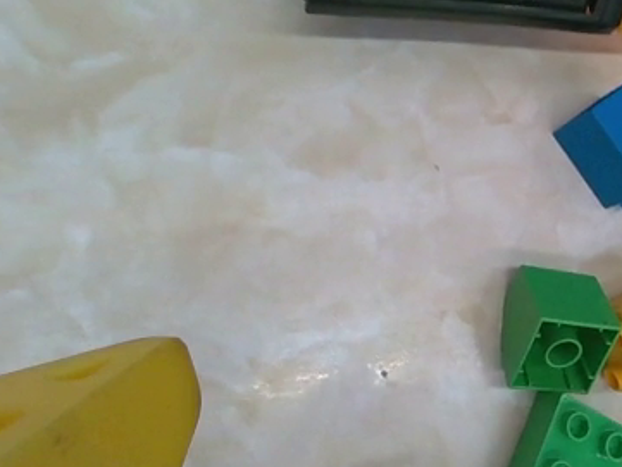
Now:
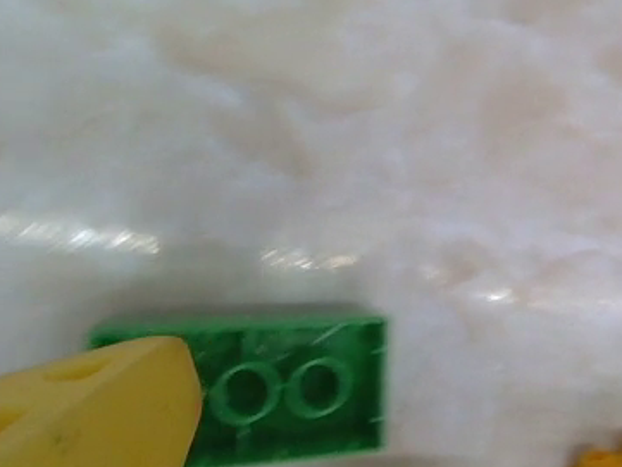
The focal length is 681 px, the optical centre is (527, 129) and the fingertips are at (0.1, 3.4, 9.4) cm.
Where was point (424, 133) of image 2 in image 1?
[110, 278]
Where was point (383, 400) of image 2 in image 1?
out of view
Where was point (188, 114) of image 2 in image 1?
out of view
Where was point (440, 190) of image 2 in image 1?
[138, 329]
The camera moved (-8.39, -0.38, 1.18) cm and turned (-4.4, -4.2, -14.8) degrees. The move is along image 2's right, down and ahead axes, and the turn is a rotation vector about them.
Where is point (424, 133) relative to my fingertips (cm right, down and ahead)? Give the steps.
In image 1: (110, 278)
Lens distortion: small
With the camera's turn undone = (110, 278) rotated by (4.4, 4.2, 14.8) degrees = (162, 120)
Parallax in x = 162 − 424 = -262 px
Pixels from centre = 162 − 527 = -365 px
Depth = (focal length × move right − pixels from centre × move ahead) ÷ parallax = (681 × (-8.39) − (-365) × 1.18) ÷ (-262) = (-5713.59 − (-430.7)) ÷ (-262) = -5282.89 ÷ (-262) = 20.2 cm
Right of the camera = (x − centre x) × depth ÷ focal length = (424 − 527) × 20.2 ÷ 681 = -3.1 cm
Down from the camera = (y − centre y) × depth ÷ focal length = (133 − 129) × 20.2 ÷ 681 = 0.1 cm
Offset = (right, down, depth) − fingertips = (-3.1, 0.1, 20.2) − (0.1, 3.4, 9.4) = (-3.2, -3.3, 10.8) cm
Would the fingertips close on that exact spot? no
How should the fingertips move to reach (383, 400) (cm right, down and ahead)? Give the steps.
In image 1: out of view, so can't triangulate
Depth ≈ 16.2 cm
Right of the camera = (x − centre x) × depth ÷ focal length = (383 − 527) × 16.2 ÷ 681 = -3.4 cm
Down from the camera = (y − centre y) × depth ÷ focal length = (400 − 129) × 16.2 ÷ 681 = 6.4 cm
Offset = (right, down, depth) − fingertips = (-3.4, 6.4, 16.2) − (0.1, 3.4, 9.4) = (-3.5, 3.0, 6.8) cm
Would the fingertips close on that exact spot? no
